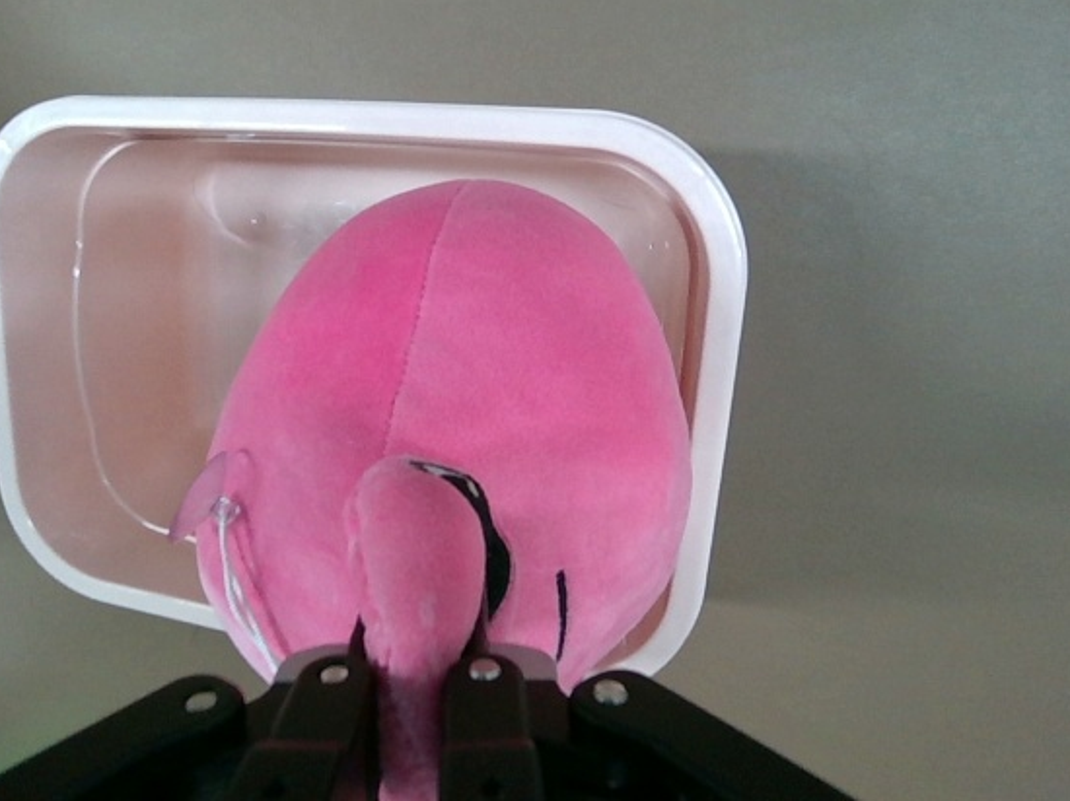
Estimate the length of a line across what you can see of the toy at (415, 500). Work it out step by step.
Physical span ~ 14.3 cm
Opposite edges: (253, 665), (635, 277)
Apparent span = sqrt((635 - 253)**2 + (665 - 277)**2) = 544 px
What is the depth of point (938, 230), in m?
0.369
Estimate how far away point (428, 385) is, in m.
0.173
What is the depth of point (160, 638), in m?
0.535
